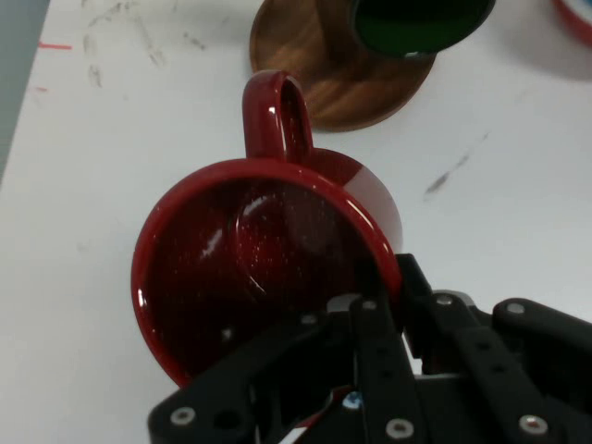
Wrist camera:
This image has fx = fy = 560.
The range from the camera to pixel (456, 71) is 39.9 cm.
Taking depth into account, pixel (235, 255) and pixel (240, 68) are 22.3 cm apart.
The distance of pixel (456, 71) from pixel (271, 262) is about 23.7 cm.
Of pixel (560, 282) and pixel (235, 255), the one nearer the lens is pixel (235, 255).
